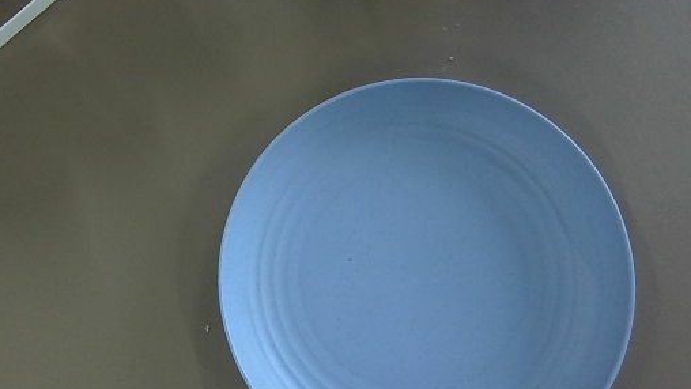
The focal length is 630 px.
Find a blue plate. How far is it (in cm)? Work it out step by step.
Position in the image: (426, 263)
Edge pixels: (219, 284), (633, 284)
Size in the image = 633 − 219 = 414 px
Actual size ≈ 22.7 cm
Distance = focal length × actual size / size in the image = 630 × 22.7 / 414 = 34.5 cm
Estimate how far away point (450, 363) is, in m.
0.365
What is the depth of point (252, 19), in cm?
40.3
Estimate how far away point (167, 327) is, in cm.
38.3
